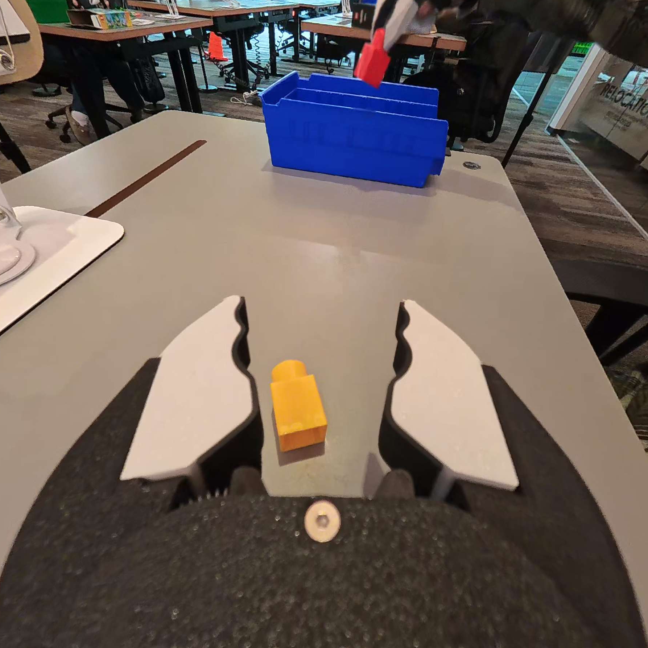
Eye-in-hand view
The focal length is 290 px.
the surface at (x=579, y=138) depth (from camera): 3106 millimeters
the surface at (x=374, y=56) vs the surface at (x=219, y=172) nearer camera: the surface at (x=374, y=56)
the surface at (x=87, y=359) z-depth: 241 millimeters
